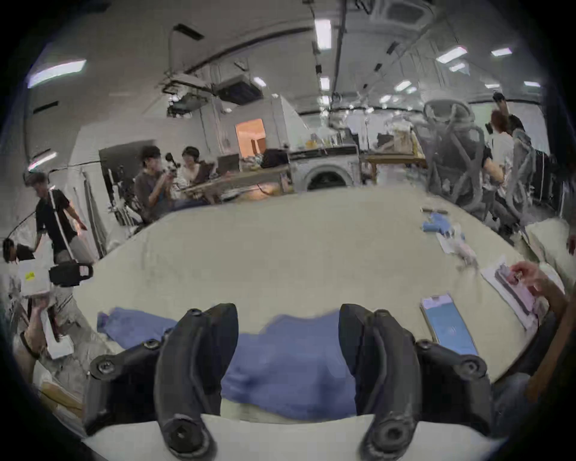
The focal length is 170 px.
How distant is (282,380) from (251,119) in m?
7.00

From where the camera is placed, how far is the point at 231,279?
0.43 meters

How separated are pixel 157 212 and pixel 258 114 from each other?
5.73m

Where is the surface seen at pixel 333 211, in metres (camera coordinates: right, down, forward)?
(0.220, -0.092, 0.800)

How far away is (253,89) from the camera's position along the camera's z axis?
4.17 m

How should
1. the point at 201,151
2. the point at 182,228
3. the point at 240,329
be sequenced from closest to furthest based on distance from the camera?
the point at 240,329 → the point at 182,228 → the point at 201,151

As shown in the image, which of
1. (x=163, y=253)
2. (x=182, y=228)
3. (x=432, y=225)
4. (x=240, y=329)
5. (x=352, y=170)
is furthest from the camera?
(x=352, y=170)

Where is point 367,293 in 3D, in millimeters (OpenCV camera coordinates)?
(166, 131, 315)

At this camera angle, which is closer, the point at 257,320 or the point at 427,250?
the point at 257,320

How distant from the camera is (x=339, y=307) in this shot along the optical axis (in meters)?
0.30

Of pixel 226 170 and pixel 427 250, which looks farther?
pixel 226 170

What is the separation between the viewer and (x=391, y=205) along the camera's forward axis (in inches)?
30.04

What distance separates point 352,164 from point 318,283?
1207 millimetres

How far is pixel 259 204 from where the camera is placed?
3.792 feet

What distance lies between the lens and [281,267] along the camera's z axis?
450 millimetres

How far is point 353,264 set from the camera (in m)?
0.41

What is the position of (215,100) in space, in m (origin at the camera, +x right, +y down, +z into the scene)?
(-2.688, -4.797, 4.732)

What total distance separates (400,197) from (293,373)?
1031 mm

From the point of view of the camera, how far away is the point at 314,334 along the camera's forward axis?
25.6 cm

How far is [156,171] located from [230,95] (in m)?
4.46

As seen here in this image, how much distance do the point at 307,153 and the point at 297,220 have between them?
2.727 feet

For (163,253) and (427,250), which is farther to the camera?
(163,253)

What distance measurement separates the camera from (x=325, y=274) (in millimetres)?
397
